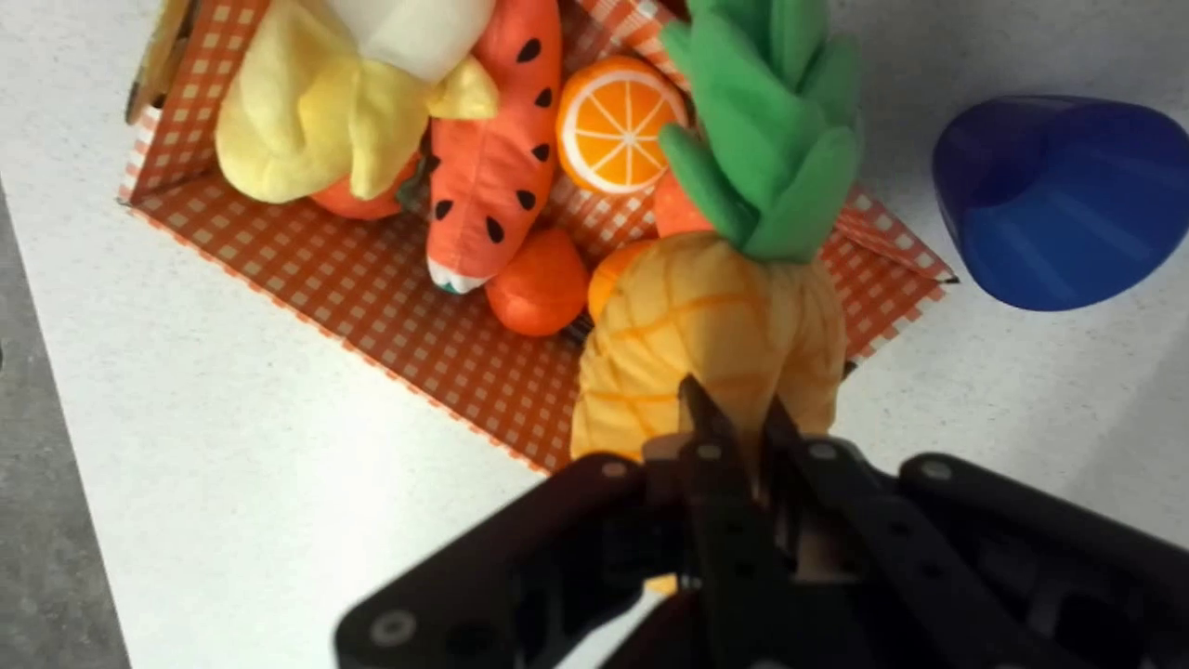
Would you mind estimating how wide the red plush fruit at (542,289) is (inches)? 1.9 inches
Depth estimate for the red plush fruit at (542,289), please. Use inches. 12.1 inches
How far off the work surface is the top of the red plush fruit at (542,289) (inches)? 2.4 inches
